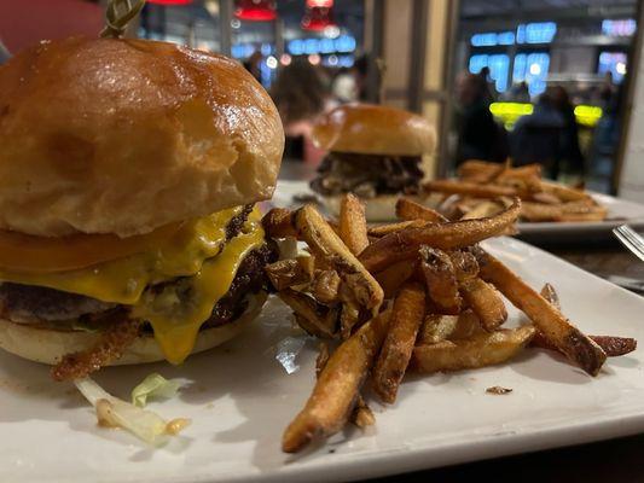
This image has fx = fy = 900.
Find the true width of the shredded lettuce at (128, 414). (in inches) 0.4
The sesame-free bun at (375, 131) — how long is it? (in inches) 3.9
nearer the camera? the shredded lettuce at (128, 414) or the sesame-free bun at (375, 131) shredded lettuce
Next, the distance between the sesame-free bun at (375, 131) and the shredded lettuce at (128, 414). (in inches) 15.7
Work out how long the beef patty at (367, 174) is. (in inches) 3.6
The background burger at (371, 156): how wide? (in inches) 4.4
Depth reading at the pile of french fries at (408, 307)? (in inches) 16.3
